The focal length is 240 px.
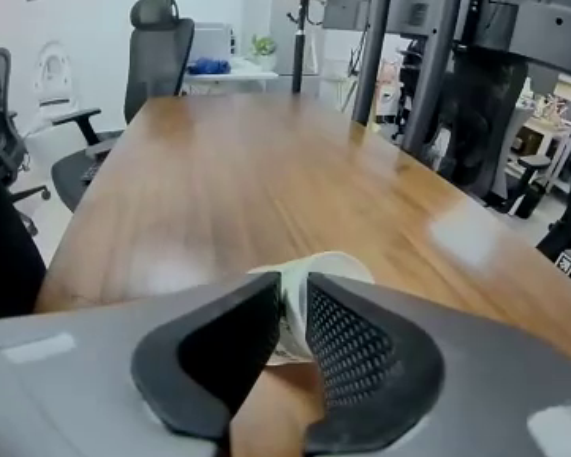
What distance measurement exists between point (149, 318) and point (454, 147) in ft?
3.562

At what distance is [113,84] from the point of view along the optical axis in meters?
1.530

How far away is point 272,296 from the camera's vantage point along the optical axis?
11.2cm

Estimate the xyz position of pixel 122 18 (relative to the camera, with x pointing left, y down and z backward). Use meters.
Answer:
(1.374, -1.560, -1.198)

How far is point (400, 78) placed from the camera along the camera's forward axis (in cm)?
135.0

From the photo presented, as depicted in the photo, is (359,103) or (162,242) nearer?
(162,242)

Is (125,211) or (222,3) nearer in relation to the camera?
(125,211)

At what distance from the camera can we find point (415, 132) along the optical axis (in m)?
0.426

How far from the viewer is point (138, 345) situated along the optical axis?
0.060 m

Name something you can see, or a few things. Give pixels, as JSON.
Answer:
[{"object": "cup", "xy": [331, 266]}]

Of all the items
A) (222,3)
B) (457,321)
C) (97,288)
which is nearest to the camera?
(457,321)

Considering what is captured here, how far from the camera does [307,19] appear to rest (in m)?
0.779

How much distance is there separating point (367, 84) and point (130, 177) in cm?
56.6

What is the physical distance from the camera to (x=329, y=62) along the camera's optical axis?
1.705m

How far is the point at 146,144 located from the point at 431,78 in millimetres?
569

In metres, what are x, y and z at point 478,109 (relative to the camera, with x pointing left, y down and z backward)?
(-0.740, -0.406, -0.656)

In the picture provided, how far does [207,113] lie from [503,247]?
0.669m

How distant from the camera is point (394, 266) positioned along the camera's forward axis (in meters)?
0.238
